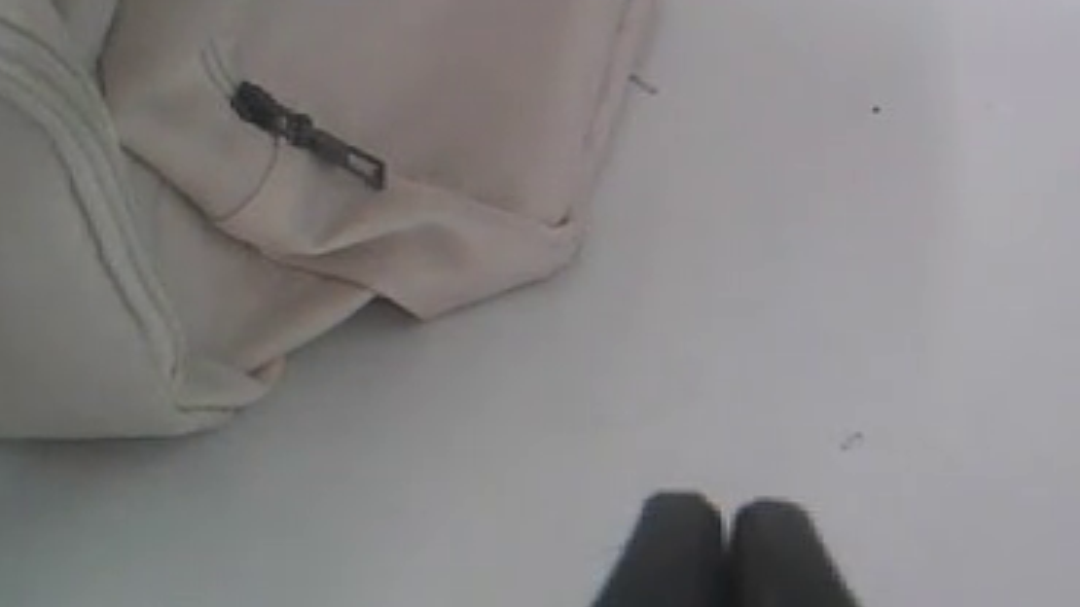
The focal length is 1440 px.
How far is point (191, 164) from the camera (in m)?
0.32
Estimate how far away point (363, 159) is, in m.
0.36
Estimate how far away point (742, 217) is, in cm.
43.6
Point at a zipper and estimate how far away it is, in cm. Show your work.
Pixel: (252, 103)
Edges: (235, 93), (386, 184)
Size in the image = √((386 - 235)² + (184 - 93)²) = 176 px
Physical size ≈ 4.2 cm
Distance = focal length × physical size / size in the image = 1440 × 4.2 / 176 = 34.4 cm
